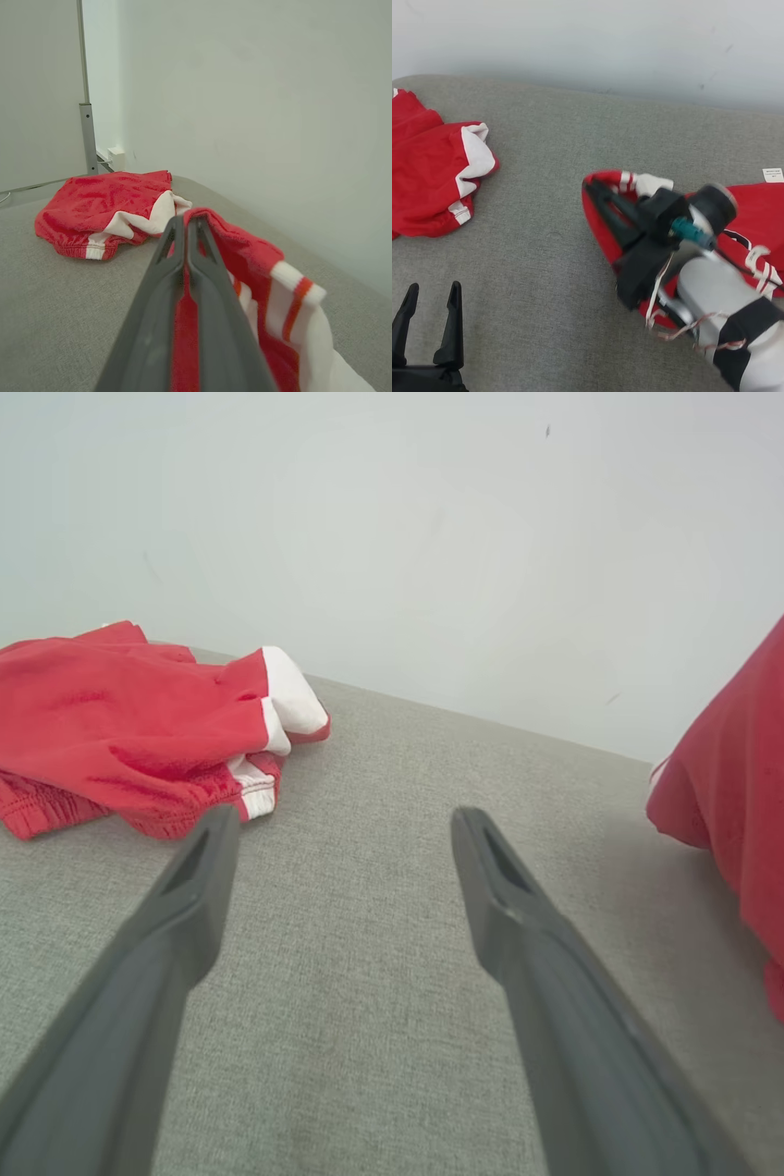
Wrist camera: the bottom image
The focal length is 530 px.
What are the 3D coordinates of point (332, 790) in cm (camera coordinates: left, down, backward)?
(3.5, 0.4, -31.3)

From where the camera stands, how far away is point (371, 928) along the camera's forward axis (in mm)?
238

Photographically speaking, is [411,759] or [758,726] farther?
[411,759]

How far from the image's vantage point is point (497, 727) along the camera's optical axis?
1.556 ft

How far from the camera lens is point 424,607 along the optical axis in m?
0.62

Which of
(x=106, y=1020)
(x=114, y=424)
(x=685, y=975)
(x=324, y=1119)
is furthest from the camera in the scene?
(x=114, y=424)

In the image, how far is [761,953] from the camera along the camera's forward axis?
0.965 feet

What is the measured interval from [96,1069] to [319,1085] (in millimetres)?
142

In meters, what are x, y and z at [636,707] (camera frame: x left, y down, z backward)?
(-0.293, -0.093, -0.680)

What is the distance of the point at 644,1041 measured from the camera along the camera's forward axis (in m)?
0.07

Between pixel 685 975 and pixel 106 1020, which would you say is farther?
pixel 685 975

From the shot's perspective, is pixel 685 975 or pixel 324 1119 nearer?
pixel 324 1119

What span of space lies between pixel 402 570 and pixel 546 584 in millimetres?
160

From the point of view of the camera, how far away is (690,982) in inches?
10.34

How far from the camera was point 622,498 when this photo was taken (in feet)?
1.89

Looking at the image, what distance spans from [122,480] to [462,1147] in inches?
26.87

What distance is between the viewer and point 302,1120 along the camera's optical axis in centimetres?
17.0

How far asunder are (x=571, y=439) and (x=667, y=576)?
17.8cm

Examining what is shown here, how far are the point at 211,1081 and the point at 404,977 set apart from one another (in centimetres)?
8.7

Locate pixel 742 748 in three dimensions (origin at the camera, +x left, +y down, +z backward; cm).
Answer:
(-14.4, -1.5, -23.5)

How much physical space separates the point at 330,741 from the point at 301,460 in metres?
0.37

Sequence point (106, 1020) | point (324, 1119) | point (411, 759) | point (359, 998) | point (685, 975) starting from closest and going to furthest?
1. point (106, 1020)
2. point (324, 1119)
3. point (359, 998)
4. point (685, 975)
5. point (411, 759)

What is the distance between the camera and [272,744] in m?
0.27
